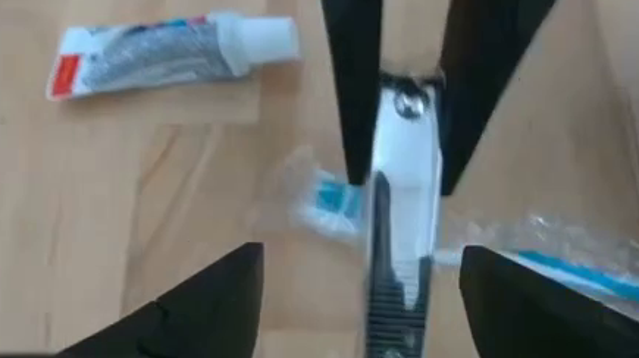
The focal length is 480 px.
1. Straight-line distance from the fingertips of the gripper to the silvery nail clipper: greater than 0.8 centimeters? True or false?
true
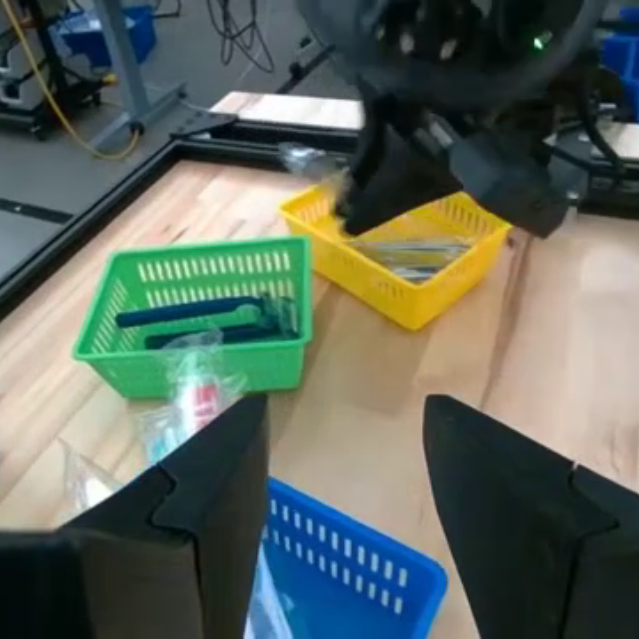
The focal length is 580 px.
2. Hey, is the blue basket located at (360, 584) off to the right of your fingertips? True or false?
true
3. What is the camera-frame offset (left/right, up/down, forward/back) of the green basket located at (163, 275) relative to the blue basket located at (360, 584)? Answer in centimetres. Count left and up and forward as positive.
13.5, 16.7, 16.1
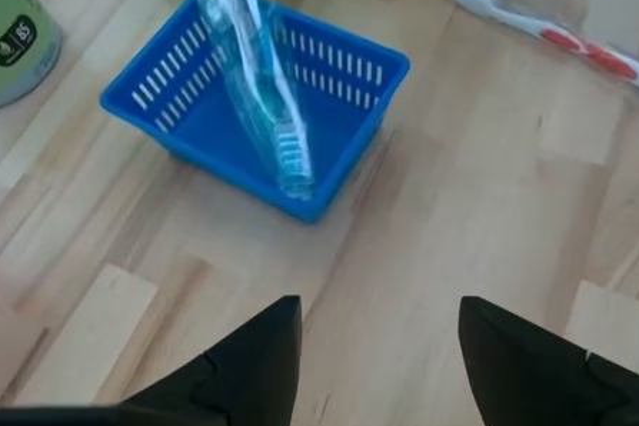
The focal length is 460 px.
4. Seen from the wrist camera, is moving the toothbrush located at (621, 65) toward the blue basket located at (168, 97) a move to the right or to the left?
left
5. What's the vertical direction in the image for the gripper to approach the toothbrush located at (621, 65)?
up
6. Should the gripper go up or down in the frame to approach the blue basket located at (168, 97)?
up
